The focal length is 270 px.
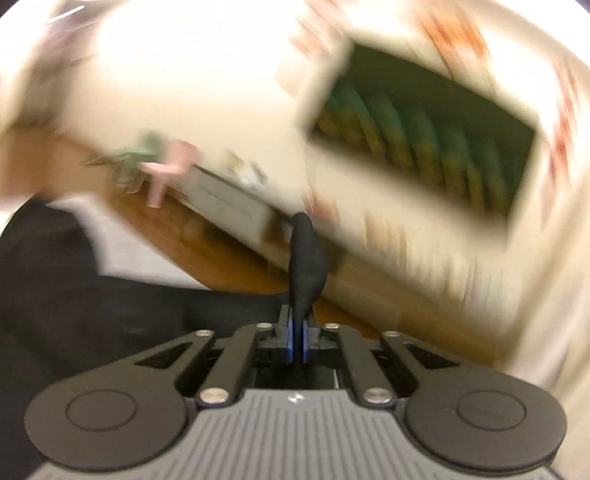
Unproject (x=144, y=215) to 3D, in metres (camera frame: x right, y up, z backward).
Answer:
(-0.973, 0.231, -1.601)

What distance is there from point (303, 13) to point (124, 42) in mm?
2316

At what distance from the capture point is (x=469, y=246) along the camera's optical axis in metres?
1.65

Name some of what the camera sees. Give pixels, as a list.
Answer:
- black trousers [304,259]
- small pink chair [166,170]
- cloth [92,292]

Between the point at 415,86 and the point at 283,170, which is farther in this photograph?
the point at 283,170

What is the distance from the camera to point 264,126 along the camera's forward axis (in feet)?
6.39

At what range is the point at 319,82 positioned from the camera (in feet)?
5.59

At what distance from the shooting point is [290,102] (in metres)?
1.83

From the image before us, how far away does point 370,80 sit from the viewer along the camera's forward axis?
60.32 inches

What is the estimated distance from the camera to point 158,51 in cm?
205.0

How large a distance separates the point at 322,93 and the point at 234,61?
84.6cm

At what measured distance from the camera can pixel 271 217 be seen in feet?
5.60

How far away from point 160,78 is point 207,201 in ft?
5.28

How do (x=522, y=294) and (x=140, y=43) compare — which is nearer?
(x=522, y=294)

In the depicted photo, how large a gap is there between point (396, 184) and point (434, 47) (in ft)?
3.43

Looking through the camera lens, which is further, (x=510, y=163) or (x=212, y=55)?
(x=212, y=55)

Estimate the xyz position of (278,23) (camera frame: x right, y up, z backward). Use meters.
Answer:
(-0.123, 1.801, -1.635)

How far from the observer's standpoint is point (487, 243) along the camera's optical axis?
5.258ft
